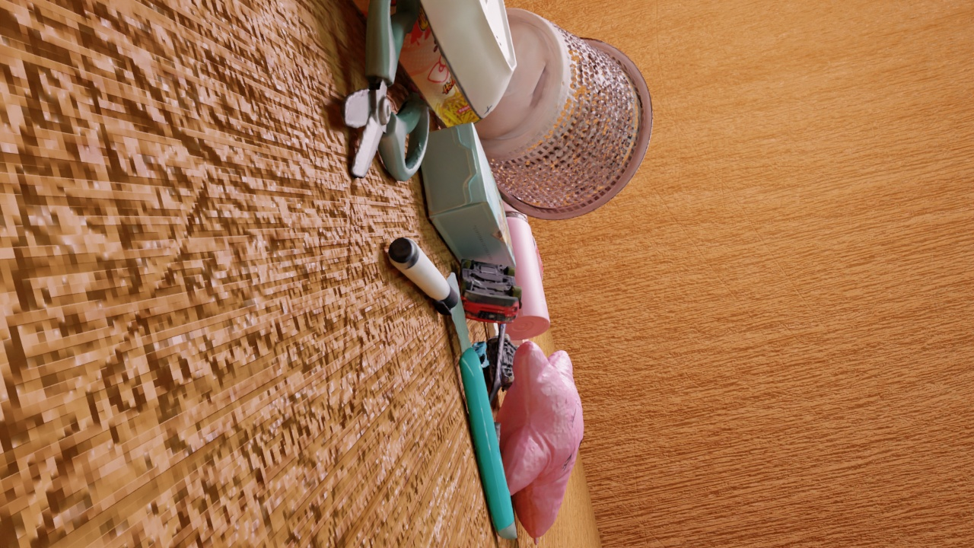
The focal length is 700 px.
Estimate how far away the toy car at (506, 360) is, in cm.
69.2
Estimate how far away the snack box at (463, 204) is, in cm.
62.9
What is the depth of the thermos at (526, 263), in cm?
89.8
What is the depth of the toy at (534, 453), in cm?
64.6
